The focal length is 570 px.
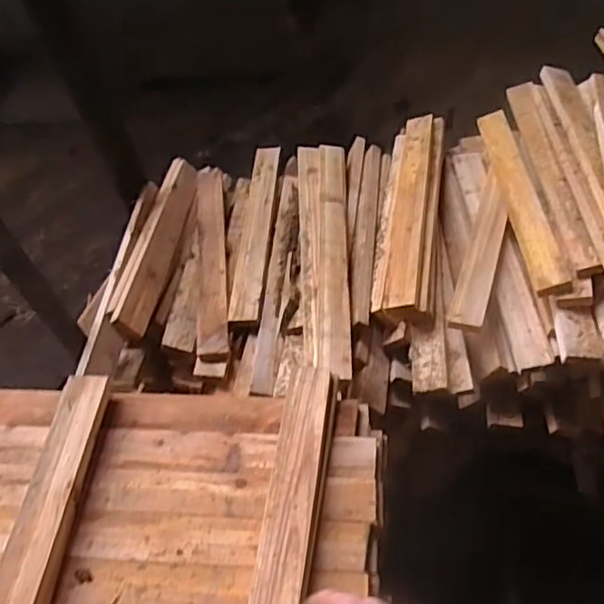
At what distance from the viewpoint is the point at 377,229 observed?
1.062 m

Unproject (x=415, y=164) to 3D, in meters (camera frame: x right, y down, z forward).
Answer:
(0.215, -0.256, 1.065)

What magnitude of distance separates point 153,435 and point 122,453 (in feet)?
0.138

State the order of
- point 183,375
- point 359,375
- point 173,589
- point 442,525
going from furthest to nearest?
point 442,525
point 183,375
point 359,375
point 173,589

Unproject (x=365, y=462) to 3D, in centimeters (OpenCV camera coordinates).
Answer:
(7.7, 19.2, 67.2)

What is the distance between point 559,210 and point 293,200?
511mm

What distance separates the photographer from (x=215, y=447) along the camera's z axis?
71.7 cm

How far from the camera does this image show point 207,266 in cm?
108.3

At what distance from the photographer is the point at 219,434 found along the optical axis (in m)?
0.727

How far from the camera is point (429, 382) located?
0.837 m

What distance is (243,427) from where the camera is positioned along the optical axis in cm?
72.8

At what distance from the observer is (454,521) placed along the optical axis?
3.813 ft

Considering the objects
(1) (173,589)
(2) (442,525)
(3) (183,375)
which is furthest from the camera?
(2) (442,525)

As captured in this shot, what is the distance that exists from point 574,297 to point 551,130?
36.0 centimetres

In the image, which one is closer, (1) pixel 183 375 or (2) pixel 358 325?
(2) pixel 358 325

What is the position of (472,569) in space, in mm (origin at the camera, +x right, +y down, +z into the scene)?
(352, 554, 1133)

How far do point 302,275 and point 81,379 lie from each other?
16.12 inches

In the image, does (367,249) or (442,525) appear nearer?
(367,249)

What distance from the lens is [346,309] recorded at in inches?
36.45

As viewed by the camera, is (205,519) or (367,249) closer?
(205,519)

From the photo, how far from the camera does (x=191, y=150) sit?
2.194 m

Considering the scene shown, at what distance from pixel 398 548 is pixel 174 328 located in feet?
2.159

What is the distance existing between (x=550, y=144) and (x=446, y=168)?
7.99 inches
